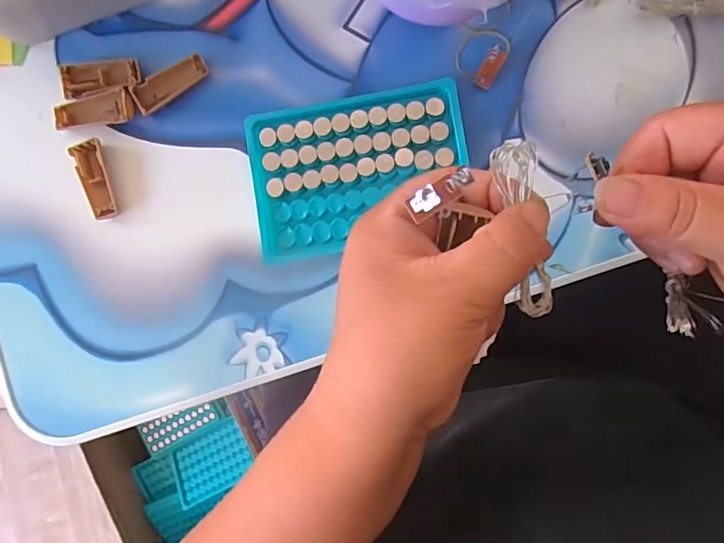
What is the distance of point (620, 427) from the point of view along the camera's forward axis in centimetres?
25.9

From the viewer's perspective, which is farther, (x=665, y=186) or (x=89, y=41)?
(x=89, y=41)

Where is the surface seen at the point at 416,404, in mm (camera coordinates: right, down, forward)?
(19, 46, 176)

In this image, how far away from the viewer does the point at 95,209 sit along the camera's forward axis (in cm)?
32.2

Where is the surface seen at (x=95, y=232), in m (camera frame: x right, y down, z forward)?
(-0.170, -0.025, 0.328)

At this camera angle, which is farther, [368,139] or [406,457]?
[368,139]

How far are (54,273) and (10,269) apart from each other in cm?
3.2

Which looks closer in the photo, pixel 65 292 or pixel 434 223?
pixel 434 223

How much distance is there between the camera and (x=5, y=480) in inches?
34.98

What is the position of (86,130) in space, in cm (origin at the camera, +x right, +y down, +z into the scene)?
(-18.0, -9.2, 33.2)

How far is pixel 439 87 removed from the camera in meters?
0.304

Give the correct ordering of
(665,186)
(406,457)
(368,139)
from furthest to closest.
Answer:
(368,139) → (406,457) → (665,186)

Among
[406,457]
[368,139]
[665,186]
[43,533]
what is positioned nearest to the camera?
[665,186]

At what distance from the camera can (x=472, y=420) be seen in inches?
10.99

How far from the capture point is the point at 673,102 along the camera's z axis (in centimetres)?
29.9

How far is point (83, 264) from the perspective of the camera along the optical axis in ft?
1.090

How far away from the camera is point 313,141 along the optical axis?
0.313 metres

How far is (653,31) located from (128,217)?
34.5 cm

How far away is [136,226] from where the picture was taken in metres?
0.327

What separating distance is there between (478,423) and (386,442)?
0.367ft

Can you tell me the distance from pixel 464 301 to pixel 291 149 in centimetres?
18.2

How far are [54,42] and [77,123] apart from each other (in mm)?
59

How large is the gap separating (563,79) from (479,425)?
0.213 m
